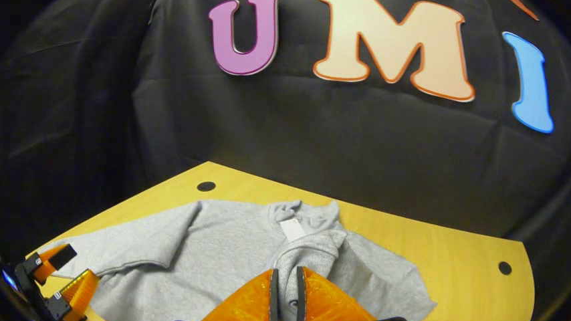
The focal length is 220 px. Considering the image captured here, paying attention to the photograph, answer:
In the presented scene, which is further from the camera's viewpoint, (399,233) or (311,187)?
(311,187)

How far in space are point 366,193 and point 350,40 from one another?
425mm

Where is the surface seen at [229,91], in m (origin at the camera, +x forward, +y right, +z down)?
(0.588, -0.166, -0.231)

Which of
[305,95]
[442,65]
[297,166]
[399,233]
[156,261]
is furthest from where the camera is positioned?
[297,166]

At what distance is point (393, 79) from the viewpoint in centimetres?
38.4

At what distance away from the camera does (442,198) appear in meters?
0.415

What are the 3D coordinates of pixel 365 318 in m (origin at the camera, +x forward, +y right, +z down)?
(0.063, 0.034, 0.076)

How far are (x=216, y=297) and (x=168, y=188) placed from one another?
455 mm

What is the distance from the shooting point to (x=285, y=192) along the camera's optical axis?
600 mm

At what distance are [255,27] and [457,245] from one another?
2.608 feet

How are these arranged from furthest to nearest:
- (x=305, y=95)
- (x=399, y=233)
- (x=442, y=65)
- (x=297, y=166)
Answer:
(x=297, y=166)
(x=305, y=95)
(x=399, y=233)
(x=442, y=65)

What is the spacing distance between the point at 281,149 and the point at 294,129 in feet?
0.259

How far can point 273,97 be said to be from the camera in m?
0.531

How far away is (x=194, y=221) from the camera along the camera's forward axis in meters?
0.420

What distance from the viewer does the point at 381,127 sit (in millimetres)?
439

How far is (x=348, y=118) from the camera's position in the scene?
1.536ft

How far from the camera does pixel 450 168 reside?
384 mm

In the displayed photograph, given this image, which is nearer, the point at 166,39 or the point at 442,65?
the point at 442,65

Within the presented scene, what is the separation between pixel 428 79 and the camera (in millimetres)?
346

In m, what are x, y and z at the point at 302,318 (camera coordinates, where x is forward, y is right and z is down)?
(0.069, 0.007, 0.077)

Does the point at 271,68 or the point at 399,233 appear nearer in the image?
the point at 399,233

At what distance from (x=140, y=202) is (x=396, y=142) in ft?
2.272

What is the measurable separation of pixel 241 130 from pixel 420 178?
51.2cm
